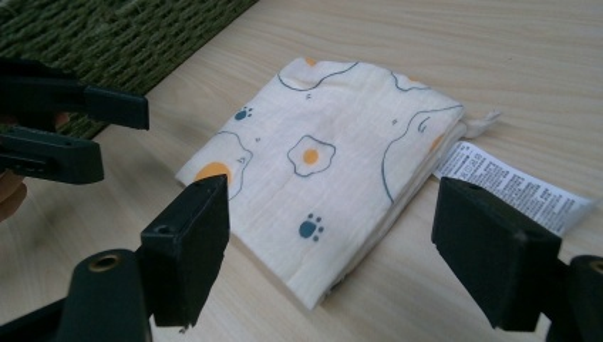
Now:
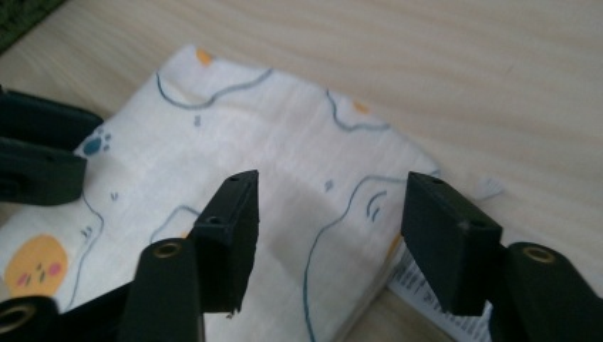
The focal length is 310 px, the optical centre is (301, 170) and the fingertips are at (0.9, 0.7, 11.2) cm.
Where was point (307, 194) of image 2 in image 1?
[381, 127]
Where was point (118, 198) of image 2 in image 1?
[261, 140]
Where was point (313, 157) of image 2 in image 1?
[384, 108]
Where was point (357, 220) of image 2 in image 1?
[413, 133]
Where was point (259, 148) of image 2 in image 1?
[350, 106]
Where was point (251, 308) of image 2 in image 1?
[350, 182]
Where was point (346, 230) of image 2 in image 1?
[406, 139]
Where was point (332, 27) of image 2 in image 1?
[390, 43]
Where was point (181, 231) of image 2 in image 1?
[304, 151]
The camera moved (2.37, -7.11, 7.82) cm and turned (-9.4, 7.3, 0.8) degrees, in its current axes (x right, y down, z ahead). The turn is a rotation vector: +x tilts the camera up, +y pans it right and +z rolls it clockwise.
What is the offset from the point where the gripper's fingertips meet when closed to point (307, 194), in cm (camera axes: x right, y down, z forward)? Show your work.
Same point in image 1: (381, 127)
Lens distortion: small
Without the rotation = (381, 127) rotated by (9.4, -7.3, -0.8) degrees = (341, 74)
Shift in y = 74 - 194 = -120 px
Pixels from centre = 74 - 170 = -96 px
Depth = (focal length * move down - pixels from centre * move ahead) / shift = (310 * (-7.11) - (-96) * 7.82) / (-120) = (-2204.1 - (-750.72)) / (-120) = -1453.38 / (-120) = 12.1 cm
Right of the camera = (x - centre x) * depth / focal length = (307 - 301) * 12.1 / 310 = 0.2 cm
Down from the camera = (y - centre y) * depth / focal length = (194 - 170) * 12.1 / 310 = 0.9 cm
Offset = (right, down, depth) - fingertips = (0.2, 0.9, 12.1) - (0.9, 0.7, 11.2) = (-0.7, 0.2, 0.9) cm
Between the fingers? maybe
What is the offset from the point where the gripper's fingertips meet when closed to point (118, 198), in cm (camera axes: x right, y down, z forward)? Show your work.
Same point in image 1: (261, 140)
Lens distortion: small
Without the rotation = (261, 140) rotated by (9.4, -7.3, -0.8) degrees = (217, 87)
Shift in y = 87 - 198 = -111 px
Pixels from centre = 87 - 170 = -83 px
Depth = (focal length * move down - pixels from centre * move ahead) / shift = (310 * (-7.11) - (-83) * 7.82) / (-111) = (-2204.1 - (-649.06)) / (-111) = -1555.04 / (-111) = 14.0 cm
Right of the camera = (x - centre x) * depth / focal length = (118 - 301) * 14.0 / 310 = -8.3 cm
Down from the camera = (y - centre y) * depth / focal length = (198 - 170) * 14.0 / 310 = 1.3 cm
Offset = (right, down, depth) - fingertips = (-8.3, 1.3, 14.0) - (0.9, 0.7, 11.2) = (-9.2, 0.6, 2.8) cm
Between the fingers? no
